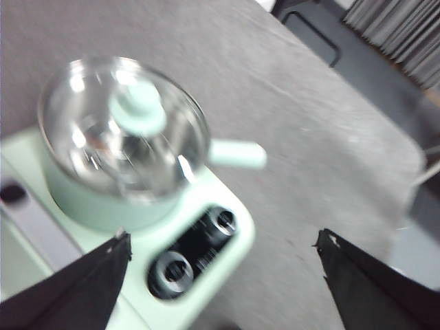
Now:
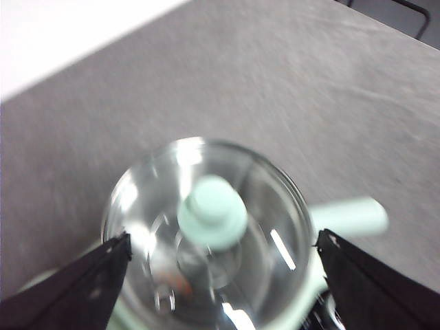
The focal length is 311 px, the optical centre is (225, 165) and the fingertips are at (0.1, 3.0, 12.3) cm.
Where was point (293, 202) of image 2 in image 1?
[201, 130]
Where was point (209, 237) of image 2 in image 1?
[132, 124]
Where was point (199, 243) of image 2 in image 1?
[122, 129]
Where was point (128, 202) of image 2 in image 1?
[77, 88]
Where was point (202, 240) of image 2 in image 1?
[125, 125]
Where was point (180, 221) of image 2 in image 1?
[112, 110]
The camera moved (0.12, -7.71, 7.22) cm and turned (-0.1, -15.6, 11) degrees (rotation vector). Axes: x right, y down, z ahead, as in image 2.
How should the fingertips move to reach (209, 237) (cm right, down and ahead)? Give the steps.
Same point in image 1: (132, 124)
Lens distortion: small
Without the rotation = (132, 124) rotated by (0.1, 15.6, -11) degrees = (213, 135)
Disparity in y = 135 - 237 = -102 px
Pixels from centre = 135 - 165 = -30 px
Depth = (focal length * move down - pixels from centre * move ahead) / disparity = (311 * (-7.71) - (-30) * 7.22) / (-102) = (-2397.81 - (-216.6)) / (-102) = -2181.21 / (-102) = 21.4 cm
Right of the camera = (x - centre x) * depth / focal length = (209 - 225) * 21.4 / 311 = -1.1 cm
Down from the camera = (y - centre y) * depth / focal length = (237 - 165) * 21.4 / 311 = 5.0 cm
From the fingertips = (right, down, depth) - fingertips = (-1.1, 5.0, 21.4) - (0.1, 3.0, 12.3) = (-1.2, 2.0, 9.1) cm
Between the fingers? no
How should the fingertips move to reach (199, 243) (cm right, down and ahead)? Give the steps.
Same point in image 1: (122, 129)
Lens distortion: small
Without the rotation = (122, 129) rotated by (0.1, 15.6, -11) degrees = (205, 142)
Disparity in y = 142 - 243 = -101 px
Pixels from centre = 142 - 165 = -23 px
Depth = (focal length * move down - pixels from centre * move ahead) / disparity = (311 * (-7.71) - (-23) * 7.22) / (-101) = (-2397.81 - (-166.06)) / (-101) = -2231.75 / (-101) = 22.1 cm
Right of the camera = (x - centre x) * depth / focal length = (199 - 225) * 22.1 / 311 = -1.8 cm
Down from the camera = (y - centre y) * depth / focal length = (243 - 165) * 22.1 / 311 = 5.5 cm
From the fingertips = (right, down, depth) - fingertips = (-1.8, 5.5, 22.1) - (0.1, 3.0, 12.3) = (-1.9, 2.5, 9.8) cm
Between the fingers? no
